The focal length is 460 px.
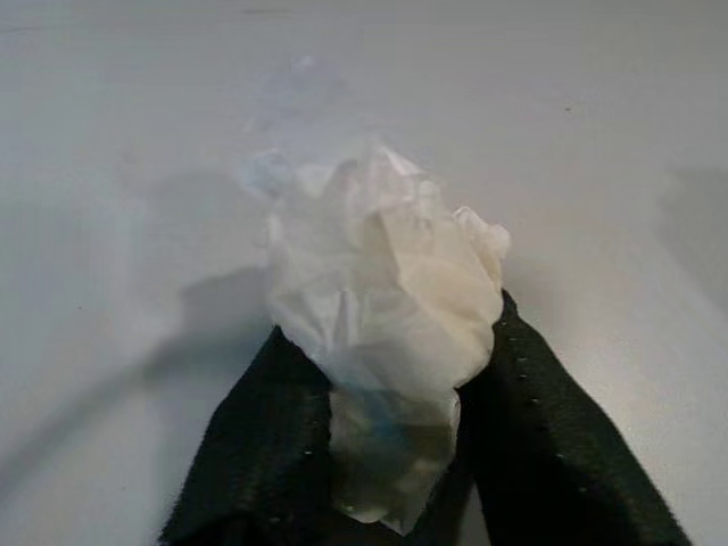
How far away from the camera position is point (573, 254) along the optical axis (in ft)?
0.428

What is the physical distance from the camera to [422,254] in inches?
2.73

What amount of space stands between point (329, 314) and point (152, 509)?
5.3 centimetres

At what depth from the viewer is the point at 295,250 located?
7.4 centimetres

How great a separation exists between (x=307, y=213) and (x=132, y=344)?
0.058m

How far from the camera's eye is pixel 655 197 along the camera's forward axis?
14.6 cm

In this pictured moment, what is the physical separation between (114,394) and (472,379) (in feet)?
0.243

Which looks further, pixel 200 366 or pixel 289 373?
pixel 200 366

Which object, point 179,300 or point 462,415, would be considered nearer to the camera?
point 462,415

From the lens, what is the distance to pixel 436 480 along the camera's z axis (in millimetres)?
71

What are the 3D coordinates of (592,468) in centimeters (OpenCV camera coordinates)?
(2.8, 2.5, 5.7)

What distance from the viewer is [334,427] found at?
0.068 metres

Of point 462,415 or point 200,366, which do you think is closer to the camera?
point 462,415

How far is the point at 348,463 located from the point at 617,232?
11.0 cm

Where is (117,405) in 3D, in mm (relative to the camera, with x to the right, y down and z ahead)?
(-51, 29, 96)

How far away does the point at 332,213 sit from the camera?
73 millimetres

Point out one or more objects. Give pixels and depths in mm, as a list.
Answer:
- crumpled white tissue (381,283): 65 mm

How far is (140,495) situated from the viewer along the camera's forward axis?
3.36 inches
